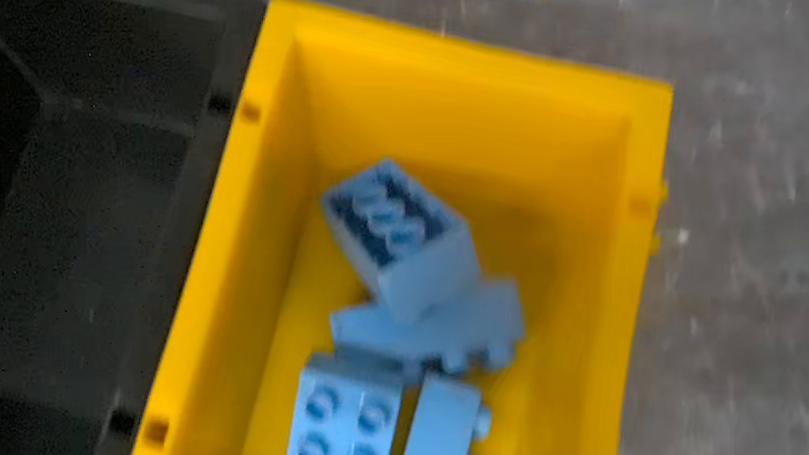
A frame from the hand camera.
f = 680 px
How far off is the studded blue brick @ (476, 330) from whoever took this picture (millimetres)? Around 221 mm
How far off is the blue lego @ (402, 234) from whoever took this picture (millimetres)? Around 218 mm
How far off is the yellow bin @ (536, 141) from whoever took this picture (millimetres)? Around 211 mm
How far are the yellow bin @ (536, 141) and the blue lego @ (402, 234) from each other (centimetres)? Around 5.0 cm
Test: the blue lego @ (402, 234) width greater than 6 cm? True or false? False
